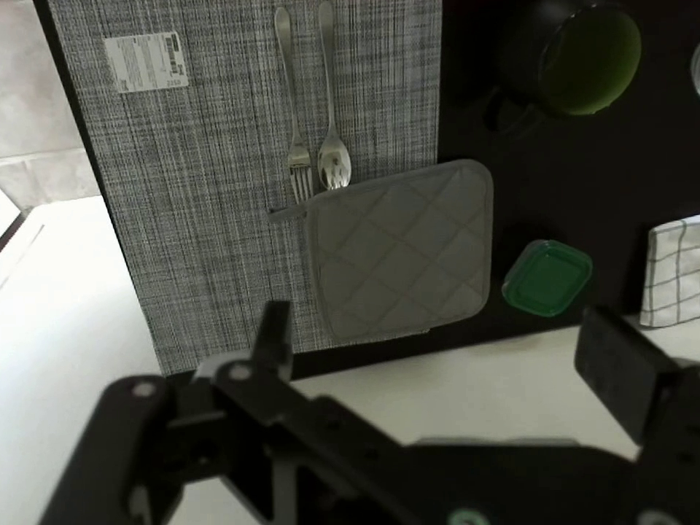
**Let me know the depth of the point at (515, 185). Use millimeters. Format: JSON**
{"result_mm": 593}

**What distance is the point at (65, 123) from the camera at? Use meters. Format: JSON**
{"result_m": 1.152}

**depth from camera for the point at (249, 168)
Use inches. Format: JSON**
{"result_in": 20.6}

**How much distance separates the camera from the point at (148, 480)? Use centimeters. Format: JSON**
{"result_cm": 9.0}

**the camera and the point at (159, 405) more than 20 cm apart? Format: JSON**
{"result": false}

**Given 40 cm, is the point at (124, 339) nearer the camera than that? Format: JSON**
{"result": false}

